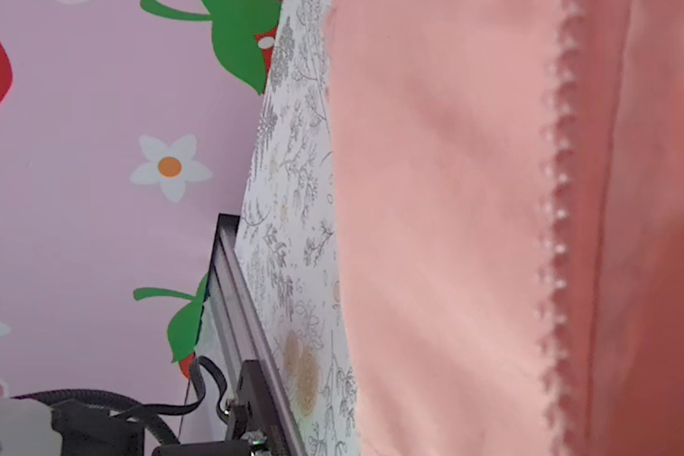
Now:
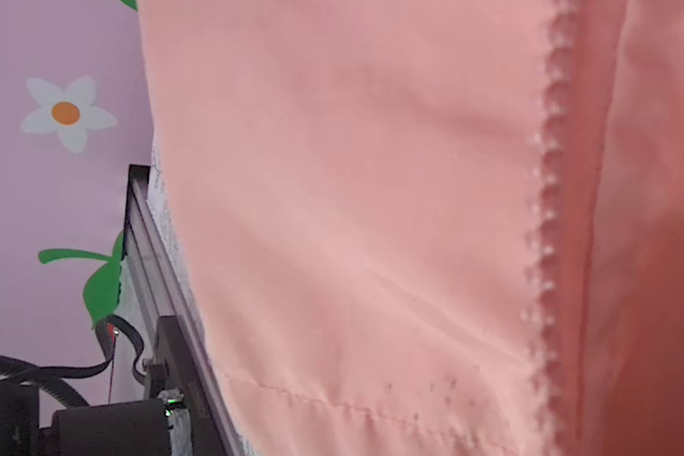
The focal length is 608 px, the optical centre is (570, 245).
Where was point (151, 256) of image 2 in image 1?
[234, 301]
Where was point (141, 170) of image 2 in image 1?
[229, 219]
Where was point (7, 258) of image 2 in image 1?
[107, 294]
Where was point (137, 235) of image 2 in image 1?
[221, 279]
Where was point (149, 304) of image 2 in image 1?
[231, 346]
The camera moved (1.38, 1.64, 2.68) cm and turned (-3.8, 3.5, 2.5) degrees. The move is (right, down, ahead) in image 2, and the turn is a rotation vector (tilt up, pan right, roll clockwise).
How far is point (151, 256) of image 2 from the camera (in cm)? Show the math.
Match in image 1: (234, 301)
Lens distortion: small
Without the rotation = (234, 301) rotated by (3.8, -3.5, -2.5) degrees = (188, 278)
Shift in x = 188 - 151 = 37 px
Pixels from centre = 188 - 570 = -382 px
Depth = (focal length * move right - pixels from centre * move ahead) / shift = (608 * 1.38 - (-382) * 2.68) / 37 = (839.04 - (-1023.76)) / 37 = 1862.8 / 37 = 50.3 cm
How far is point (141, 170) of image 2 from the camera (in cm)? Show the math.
Match in image 1: (229, 219)
Lens distortion: small
Without the rotation = (229, 219) rotated by (3.8, -3.5, -2.5) degrees = (175, 193)
Shift in x = 175 - 141 = 34 px
Pixels from centre = 175 - 570 = -395 px
Depth = (focal length * move right - pixels from centre * move ahead) / shift = (608 * 1.38 - (-395) * 2.68) / 34 = (839.04 - (-1058.6)) / 34 = 1897.64 / 34 = 55.8 cm
